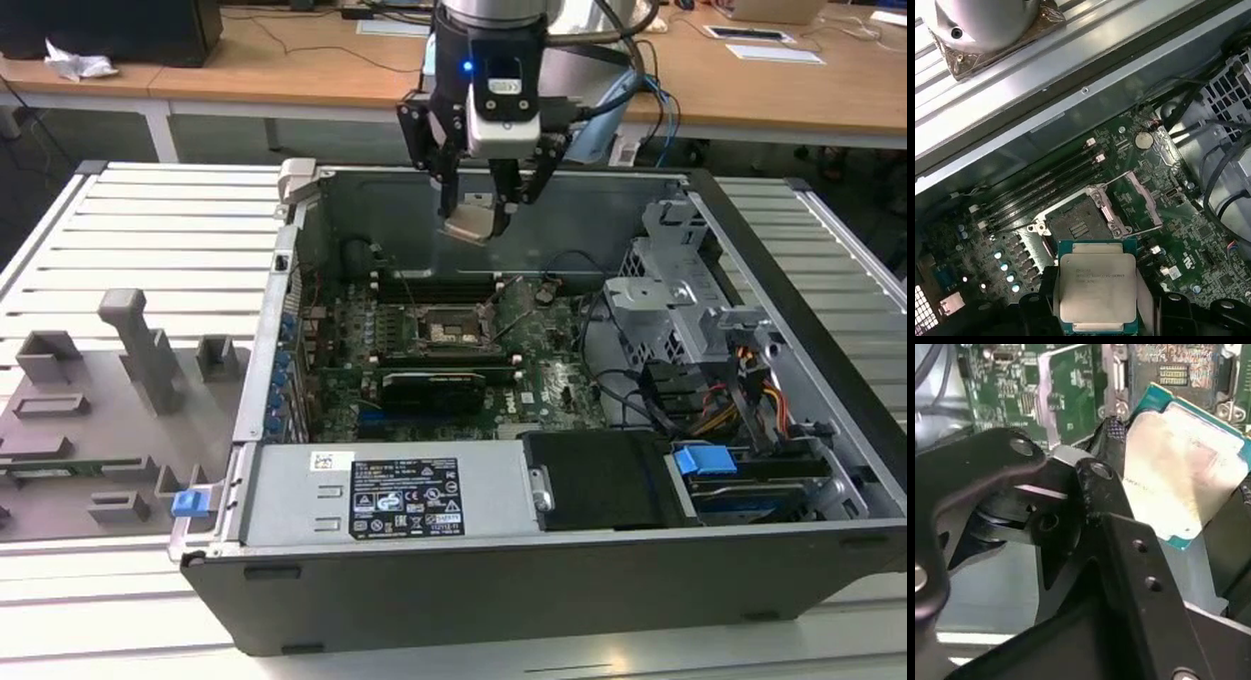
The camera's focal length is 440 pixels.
the cpu cover near x=1066, y=392 observed depth: 30cm.
pixel x=1029, y=498 depth value: 11cm.
pixel x=1013, y=477 distance from lens: 10cm.
